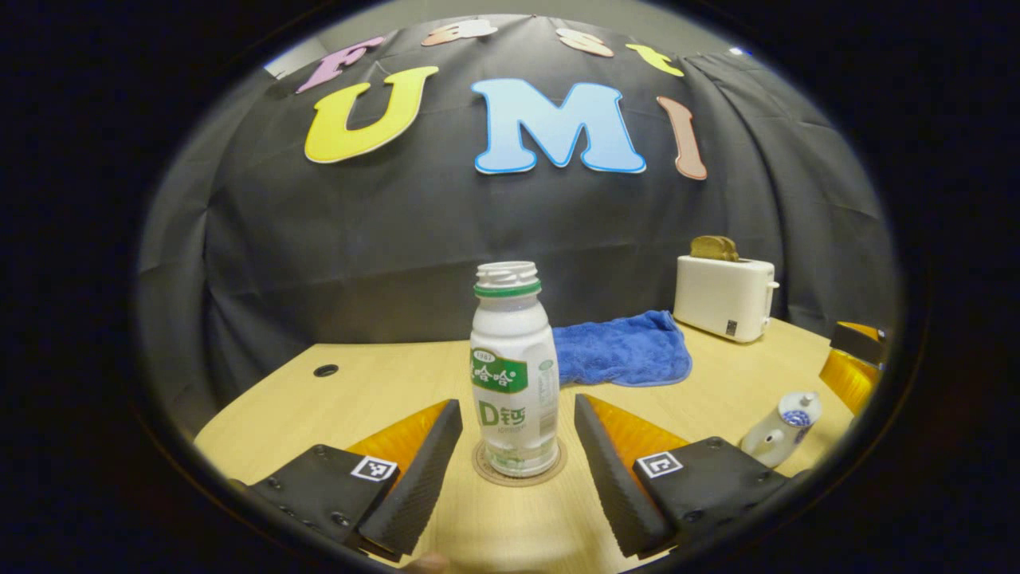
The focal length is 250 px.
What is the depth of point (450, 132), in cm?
40.2
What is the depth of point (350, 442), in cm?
21.5
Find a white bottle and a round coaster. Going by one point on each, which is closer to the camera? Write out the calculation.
White bottle: pixel (514, 374), depth ≈ 13.8 cm
Round coaster: pixel (519, 481), depth ≈ 16.8 cm
Compare the depths: 13.8 < 16.8
Closer to the camera: white bottle
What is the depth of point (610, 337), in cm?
43.1
